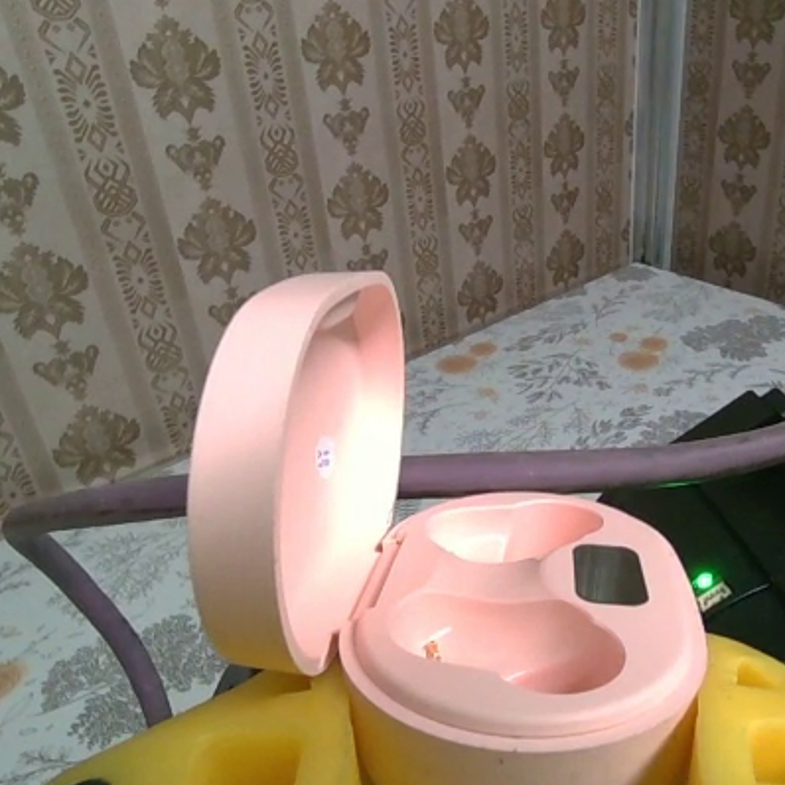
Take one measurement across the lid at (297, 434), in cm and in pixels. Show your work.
Real size ≈ 3.9 cm
Edges: (273, 669), (315, 275)
Size in the image = √((315 − 273)² + (669 − 275)²) = 396 px
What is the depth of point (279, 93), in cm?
64.1
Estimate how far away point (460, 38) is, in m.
0.744
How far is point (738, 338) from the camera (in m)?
0.800
